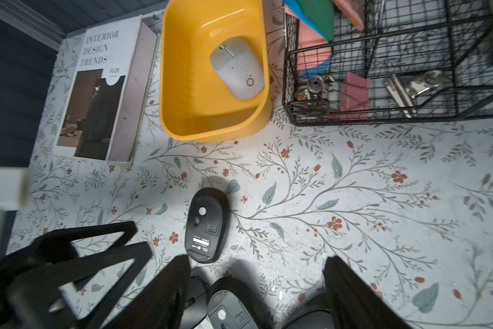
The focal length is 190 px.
what side of the white mouse at (236, 65) is the gripper on, horizontally speaking, in this image?
Right.
in the photo, does the white mouse at (236, 65) have to go down or up to get to the black mouse at (208, 215)?
Down.
Tell me: does a rightward step of the gripper take it away from the black mouse at (208, 215)? Answer yes or no.
Yes.
